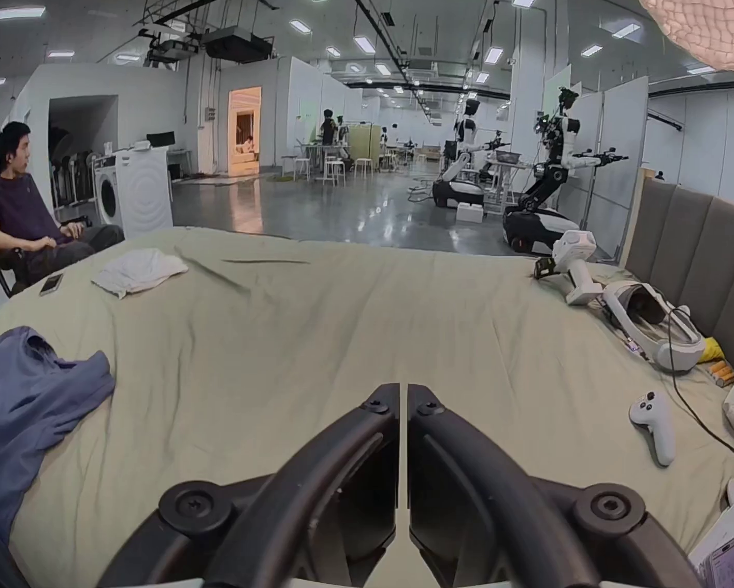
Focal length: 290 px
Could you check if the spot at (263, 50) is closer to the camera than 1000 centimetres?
yep
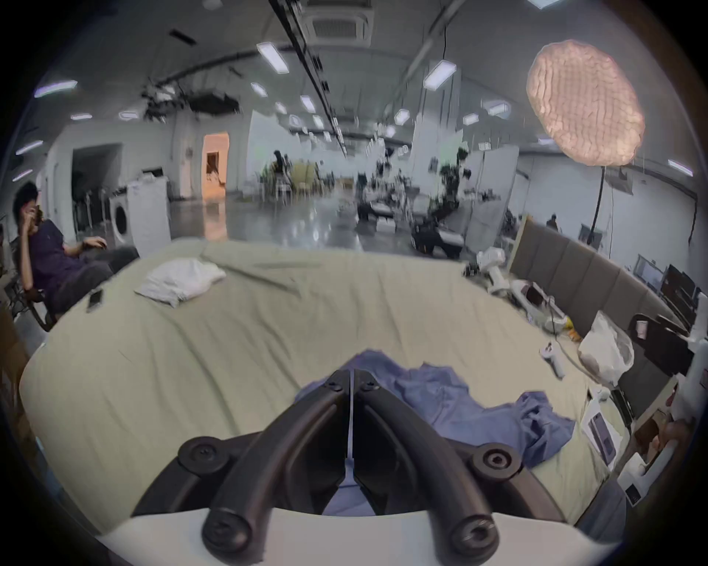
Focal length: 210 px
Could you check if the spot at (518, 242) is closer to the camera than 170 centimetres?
yep
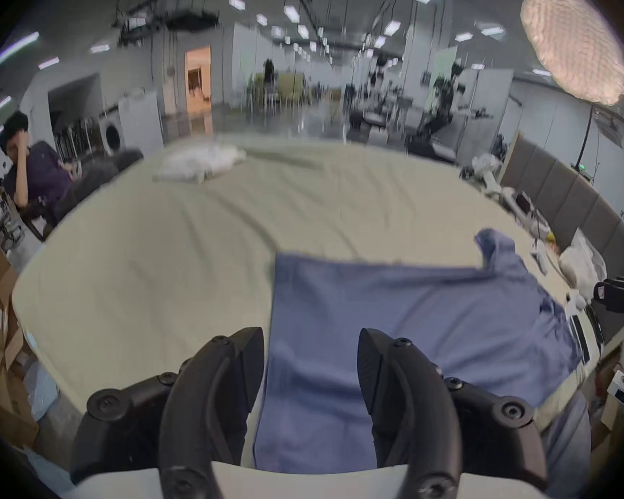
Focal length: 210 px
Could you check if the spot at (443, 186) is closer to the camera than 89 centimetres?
yep
